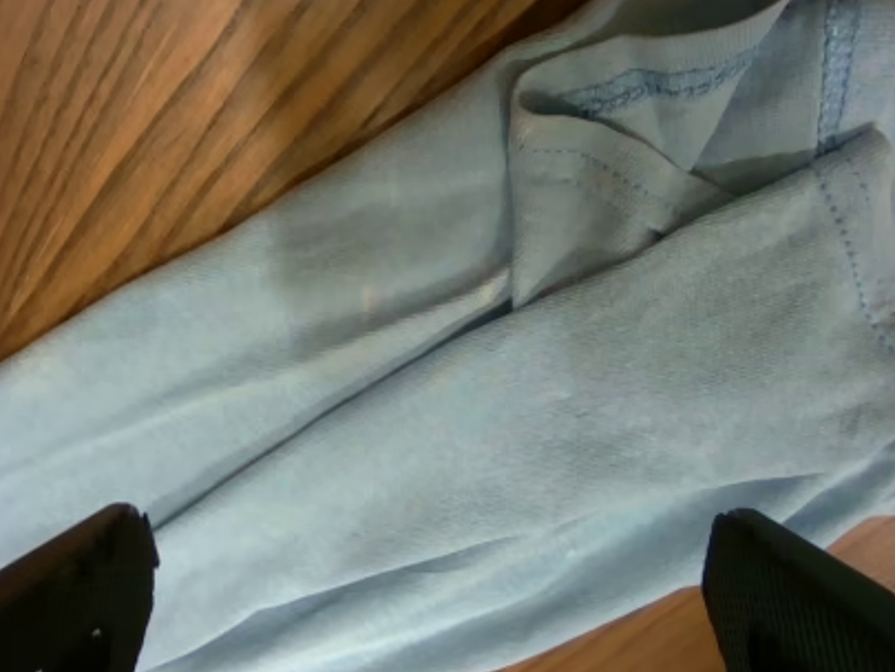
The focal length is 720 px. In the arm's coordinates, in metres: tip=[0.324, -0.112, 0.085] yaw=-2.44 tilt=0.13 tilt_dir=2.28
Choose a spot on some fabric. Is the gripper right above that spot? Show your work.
Fabric: pixel (653, 299)
Spot straight below the gripper: (430, 228)
Error right in the image ~ 0.054 m
Error up in the image ~ -0.015 m
Image right, in the arm's axes = (cos(yaw), sin(yaw)) = (cos(-2.44), sin(-2.44)) = (-0.764, -0.645)
Image up, in the arm's axes = (-sin(yaw), cos(yaw)) = (0.645, -0.764)
Move = error right * image right + error up * image up = 0.054 * (-0.764, -0.645) + (-0.015) * (0.645, -0.764) = (-0.051, -0.023) m
Target = tip + move = (0.324, -0.112) + (-0.051, -0.023) = (0.273, -0.135) m
Length of the move = sqrt((-0.051)**2 + (-0.023)**2) = 0.056 m
Lined up (within 0.02 m)? 0.056 >= 0.02, so no
